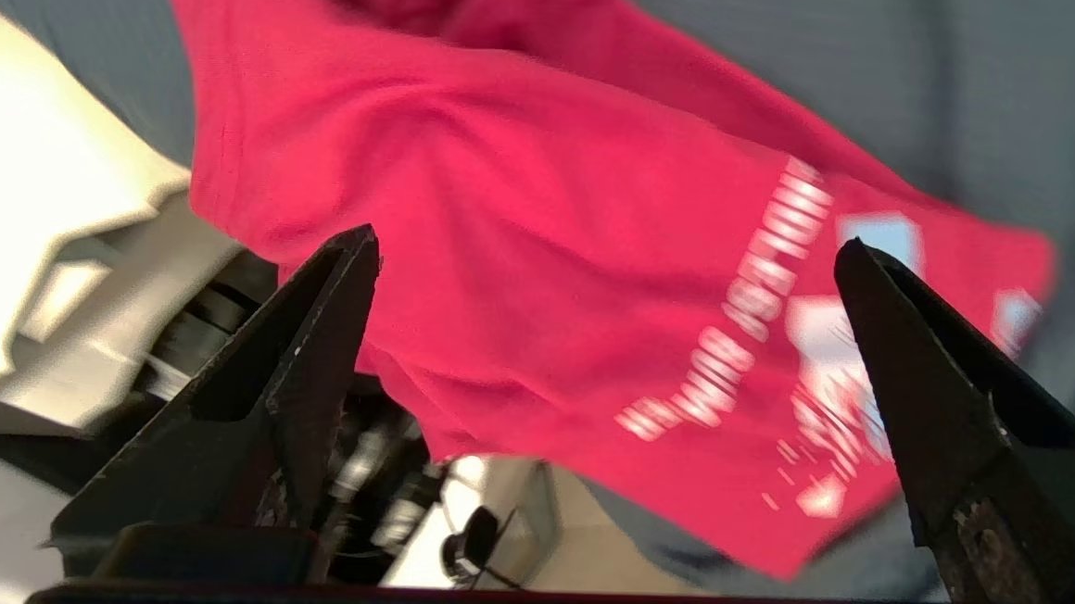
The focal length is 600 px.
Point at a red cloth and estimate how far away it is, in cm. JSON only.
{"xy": [448, 97], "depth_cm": 17.8}
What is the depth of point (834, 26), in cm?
20.8
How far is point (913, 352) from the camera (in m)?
0.093
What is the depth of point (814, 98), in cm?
21.4
